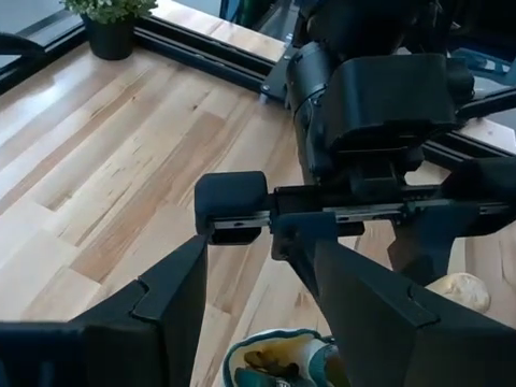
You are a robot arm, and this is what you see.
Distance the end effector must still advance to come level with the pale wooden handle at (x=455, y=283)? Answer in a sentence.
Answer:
The approach-axis offset between the TCP and the pale wooden handle at (x=455, y=283) is 46 millimeters.
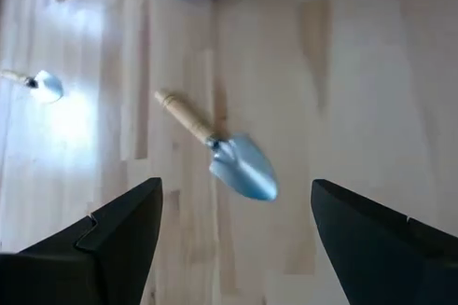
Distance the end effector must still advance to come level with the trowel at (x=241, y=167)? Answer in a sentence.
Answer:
The approach-axis offset between the TCP and the trowel at (x=241, y=167) is 166 millimeters.
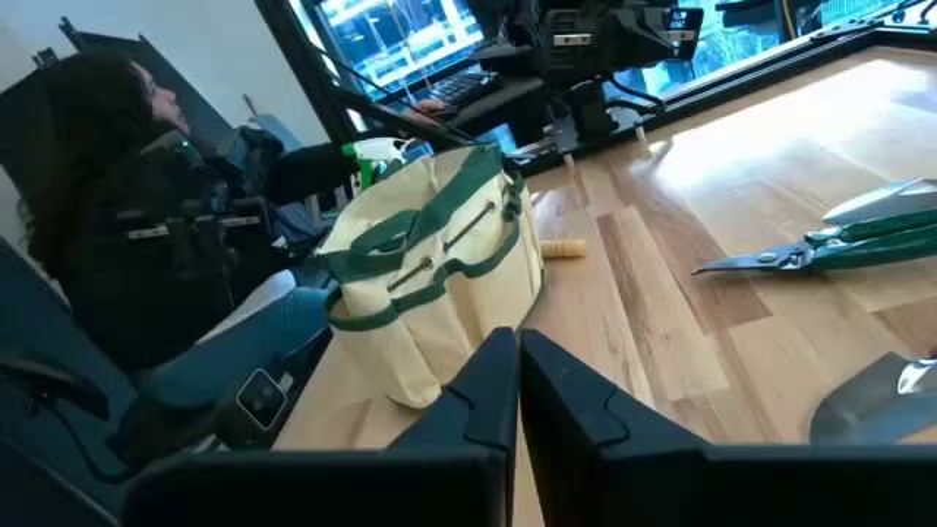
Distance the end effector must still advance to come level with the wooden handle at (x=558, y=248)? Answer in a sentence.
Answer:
The approach-axis offset between the TCP and the wooden handle at (x=558, y=248) is 362 millimeters.
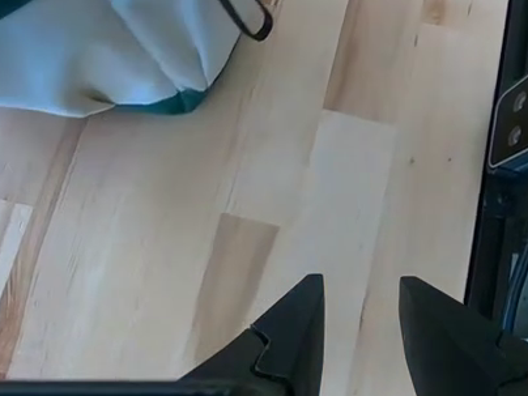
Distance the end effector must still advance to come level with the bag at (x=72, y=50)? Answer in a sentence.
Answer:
The approach-axis offset between the TCP and the bag at (x=72, y=50) is 106 millimeters.
